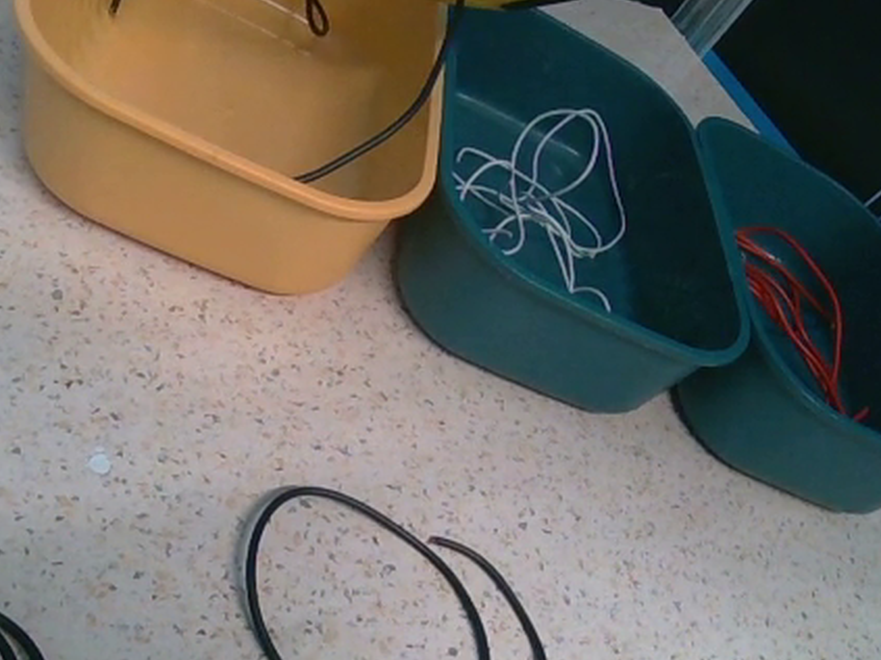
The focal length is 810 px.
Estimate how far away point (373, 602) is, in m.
0.284
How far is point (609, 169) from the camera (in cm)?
50.4
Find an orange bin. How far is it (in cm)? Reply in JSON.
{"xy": [217, 73], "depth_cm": 40.3}
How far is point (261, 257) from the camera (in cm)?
31.3
